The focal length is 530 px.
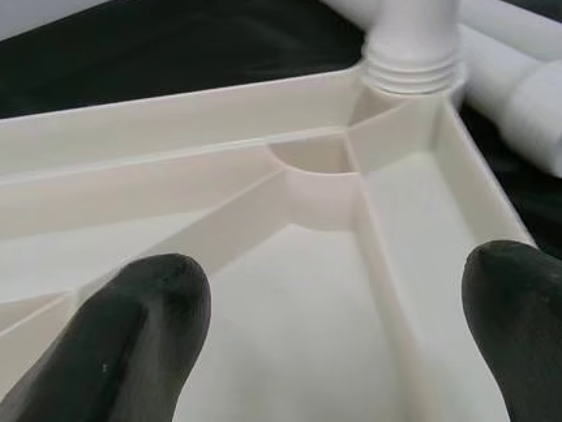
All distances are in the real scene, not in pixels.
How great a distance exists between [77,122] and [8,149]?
0.116 feet

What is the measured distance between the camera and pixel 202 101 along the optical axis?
0.869 ft

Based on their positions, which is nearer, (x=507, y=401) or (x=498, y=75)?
(x=507, y=401)

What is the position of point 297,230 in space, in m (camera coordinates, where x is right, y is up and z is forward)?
(0.007, -0.009, 0.231)

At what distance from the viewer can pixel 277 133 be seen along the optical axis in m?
0.273

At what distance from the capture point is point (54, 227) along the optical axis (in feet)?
0.797

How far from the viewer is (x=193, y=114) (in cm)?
26.6

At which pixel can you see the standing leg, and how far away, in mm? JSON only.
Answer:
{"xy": [416, 0], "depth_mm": 251}

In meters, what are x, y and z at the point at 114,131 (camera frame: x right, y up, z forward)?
(-0.081, 0.038, 0.263)

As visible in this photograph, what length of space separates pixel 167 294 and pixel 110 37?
0.383 metres

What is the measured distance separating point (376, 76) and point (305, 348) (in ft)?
0.501

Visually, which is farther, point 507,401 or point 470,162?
point 470,162

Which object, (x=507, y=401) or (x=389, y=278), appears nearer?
(x=507, y=401)

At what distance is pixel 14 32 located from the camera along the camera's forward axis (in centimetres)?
42.9

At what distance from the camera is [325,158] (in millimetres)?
251

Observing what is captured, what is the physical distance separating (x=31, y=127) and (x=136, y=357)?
0.729 ft

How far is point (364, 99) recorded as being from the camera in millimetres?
277

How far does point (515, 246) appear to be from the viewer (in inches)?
3.61
